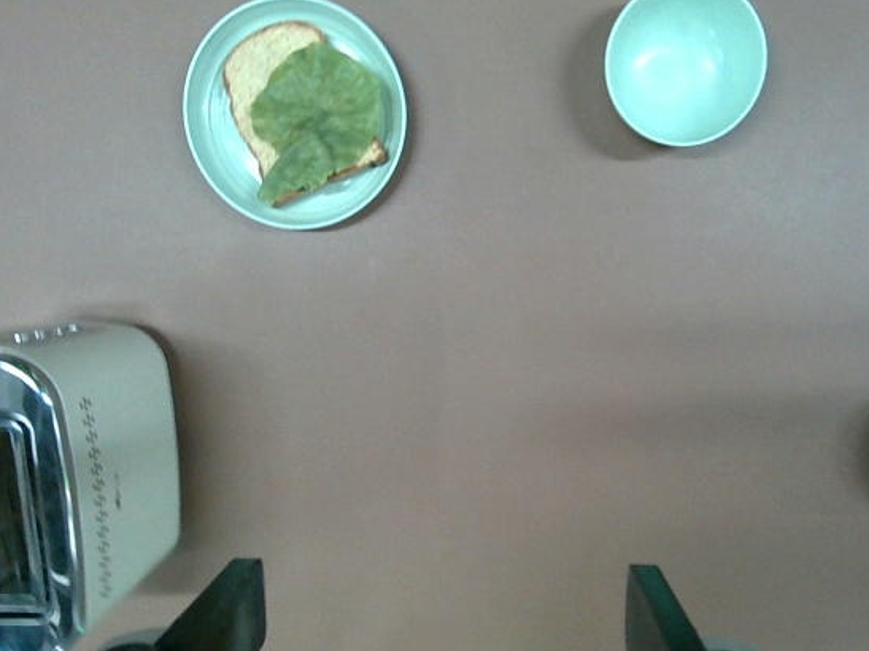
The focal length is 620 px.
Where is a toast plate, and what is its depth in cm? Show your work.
Position in the image: (223, 159)
Edges: (183, 111), (405, 111)
Size in pixels = 405 - 183 = 222 px
Actual size ≈ 19.8 cm
Depth = focal length · actual size / size in pixels = 620 · 19.8 / 222 = 55.3 cm
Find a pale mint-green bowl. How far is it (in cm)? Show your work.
Position in the image: (687, 64)
Edges: (606, 61), (766, 61)
Size in pixels = 766 - 606 = 160 px
Actual size ≈ 13.5 cm
Depth = focal length · actual size / size in pixels = 620 · 13.5 / 160 = 52.3 cm
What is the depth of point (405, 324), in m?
0.605
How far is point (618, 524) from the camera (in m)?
0.644
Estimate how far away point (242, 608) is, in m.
0.138
